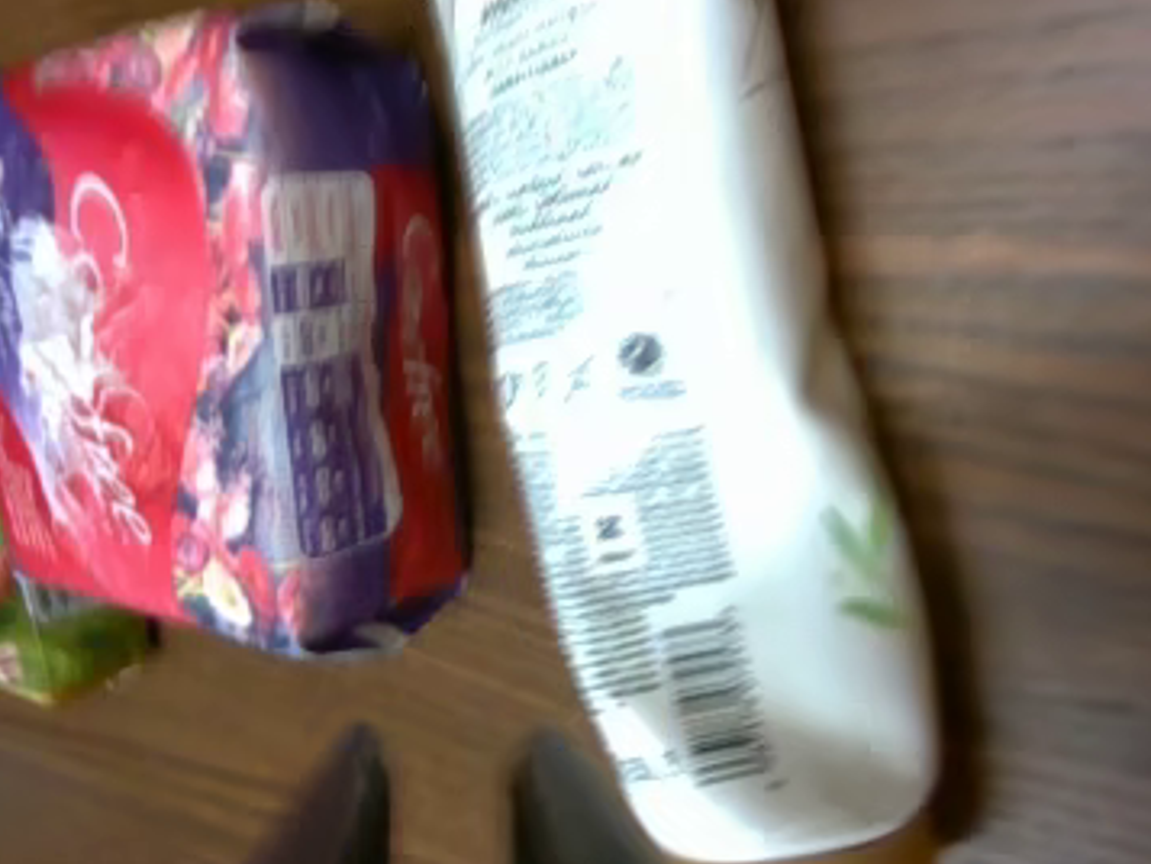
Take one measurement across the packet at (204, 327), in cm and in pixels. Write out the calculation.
Real size ≈ 12.1 cm
Opposite edges: (175, 19), (235, 638)
Size in pixels = √((235 − 175)² + (638 − 19)²) = 622 px
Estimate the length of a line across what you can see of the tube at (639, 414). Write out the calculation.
Real size ≈ 5.6 cm
Opposite edges: (513, 444), (845, 366)
Size in pixels = √((845 − 513)² + (444 − 366)²) = 341 px
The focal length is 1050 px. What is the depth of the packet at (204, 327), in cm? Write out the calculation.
Depth = focal length × real size / size in pixels = 1050 × 12.1 / 622 = 20.4 cm
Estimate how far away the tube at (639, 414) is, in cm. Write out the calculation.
Depth = focal length × real size / size in pixels = 1050 × 5.6 / 341 = 17.2 cm
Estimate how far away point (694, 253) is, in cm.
16.4
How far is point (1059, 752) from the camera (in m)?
0.177
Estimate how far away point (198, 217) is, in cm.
19.4
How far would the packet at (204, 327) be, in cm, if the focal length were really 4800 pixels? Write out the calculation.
Depth = focal length × real size / size in pixels = 4800 × 12.1 / 622 = 93.4 cm
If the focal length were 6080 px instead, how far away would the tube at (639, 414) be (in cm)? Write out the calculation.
Depth = focal length × real size / size in pixels = 6080 × 5.6 / 341 = 99.8 cm
